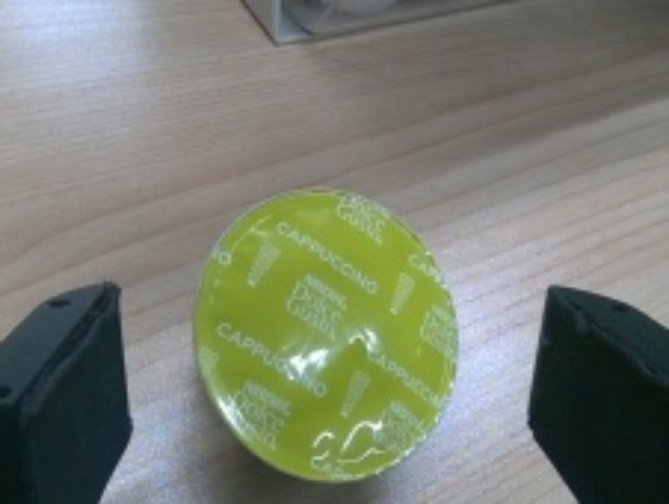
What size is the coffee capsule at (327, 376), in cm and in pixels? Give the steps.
Actual size ≈ 5.3 cm
Opposite edges: (327, 191), (327, 481)
Apparent size = 481 − 191 = 290 px
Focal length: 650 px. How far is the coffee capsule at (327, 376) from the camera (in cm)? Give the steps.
Distance from the camera = focal length × actual size / apparent size = 650 × 5.3 / 290 = 11.9 cm
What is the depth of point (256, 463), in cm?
13.8
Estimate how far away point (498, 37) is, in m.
0.234
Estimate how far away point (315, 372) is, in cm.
11.0
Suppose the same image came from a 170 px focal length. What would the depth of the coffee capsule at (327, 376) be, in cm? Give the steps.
Distance from the camera = focal length × actual size / apparent size = 170 × 5.3 / 290 = 3.1 cm
